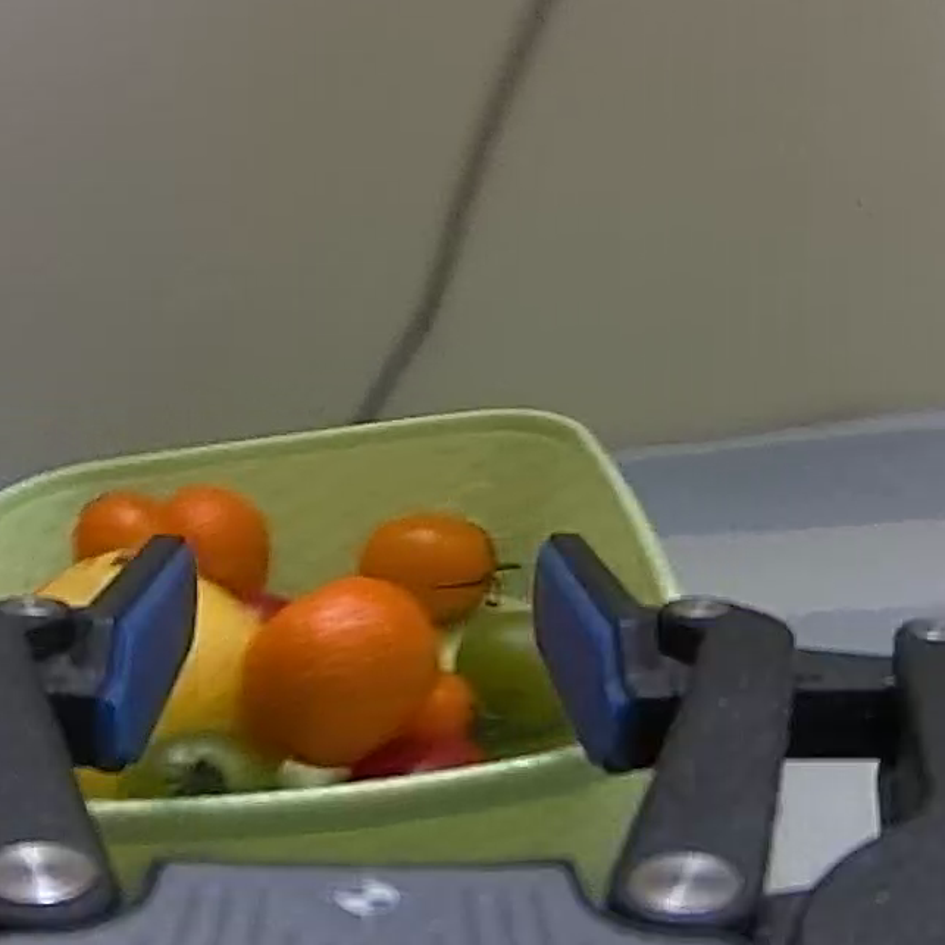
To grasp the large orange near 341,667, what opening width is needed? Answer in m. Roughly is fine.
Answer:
0.04 meters.
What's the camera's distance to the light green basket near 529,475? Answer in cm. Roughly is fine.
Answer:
30 centimeters.
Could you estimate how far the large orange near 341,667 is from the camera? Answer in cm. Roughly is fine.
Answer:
19 centimeters.
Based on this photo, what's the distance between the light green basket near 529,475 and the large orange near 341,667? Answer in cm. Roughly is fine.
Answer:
13 centimeters.
